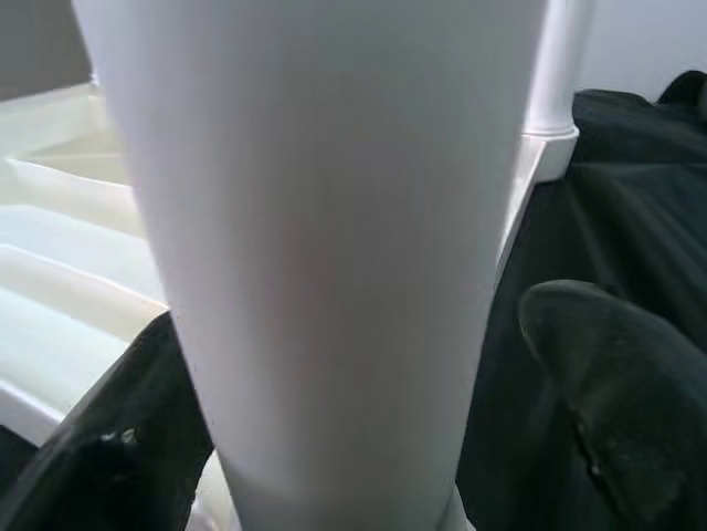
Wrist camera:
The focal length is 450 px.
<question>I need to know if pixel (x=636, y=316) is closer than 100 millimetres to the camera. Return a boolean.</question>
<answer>true</answer>
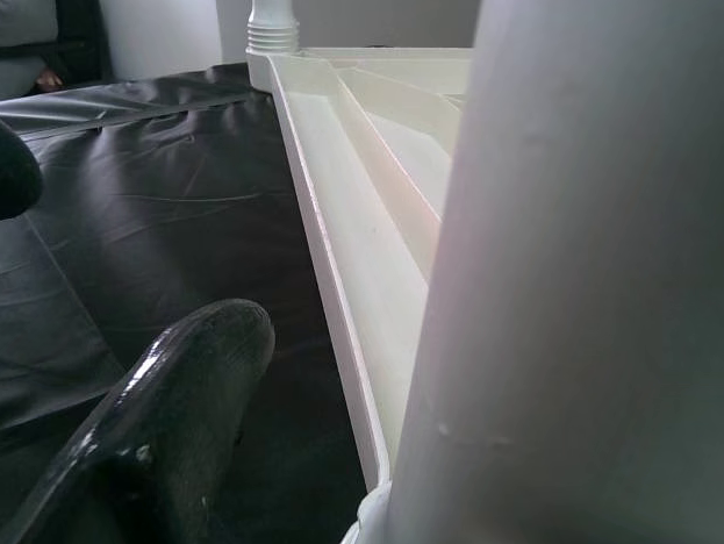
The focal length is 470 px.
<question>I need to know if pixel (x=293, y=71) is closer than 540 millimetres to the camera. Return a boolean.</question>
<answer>true</answer>
